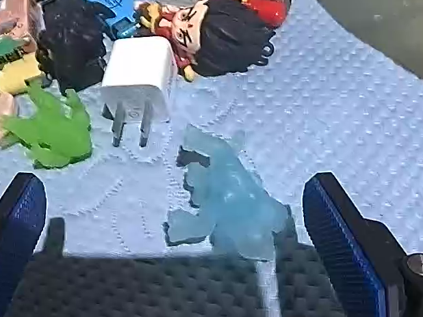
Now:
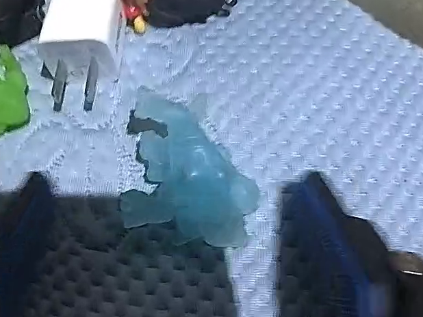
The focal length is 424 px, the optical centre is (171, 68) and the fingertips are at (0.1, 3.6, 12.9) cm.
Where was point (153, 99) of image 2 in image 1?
[199, 135]
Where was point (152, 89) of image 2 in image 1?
[199, 128]
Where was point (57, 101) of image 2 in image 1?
[117, 138]
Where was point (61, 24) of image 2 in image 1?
[120, 72]
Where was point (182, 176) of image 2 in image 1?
[220, 199]
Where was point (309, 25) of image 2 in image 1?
[337, 71]
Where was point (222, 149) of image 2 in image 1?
[256, 176]
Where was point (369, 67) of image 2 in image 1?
[389, 107]
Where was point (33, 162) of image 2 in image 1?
[94, 190]
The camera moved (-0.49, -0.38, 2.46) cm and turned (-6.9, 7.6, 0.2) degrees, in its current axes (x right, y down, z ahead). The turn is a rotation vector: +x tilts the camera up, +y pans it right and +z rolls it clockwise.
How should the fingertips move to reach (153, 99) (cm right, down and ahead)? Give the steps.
Same point in image 1: (199, 135)
Lens distortion: too large to triangulate
Depth ≈ 15.1 cm
Right of the camera = (x - centre x) × depth / focal length = (153 - 171) × 15.1 / 424 = -0.6 cm
Down from the camera = (y - centre y) × depth / focal length = (99 - 68) × 15.1 / 424 = 1.1 cm
Offset = (right, down, depth) - fingertips = (-0.6, 1.1, 15.1) - (0.1, 3.6, 12.9) = (-0.7, -2.5, 2.2) cm
Between the fingers? no
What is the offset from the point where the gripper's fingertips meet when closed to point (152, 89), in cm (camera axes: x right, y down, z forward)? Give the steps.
Same point in image 1: (199, 128)
Lens distortion: too large to triangulate
Depth ≈ 15.6 cm
Right of the camera = (x - centre x) × depth / focal length = (152 - 171) × 15.6 / 424 = -0.7 cm
Down from the camera = (y - centre y) × depth / focal length = (89 - 68) × 15.6 / 424 = 0.8 cm
Offset = (right, down, depth) - fingertips = (-0.7, 0.8, 15.6) - (0.1, 3.6, 12.9) = (-0.8, -2.8, 2.7) cm
Between the fingers? no
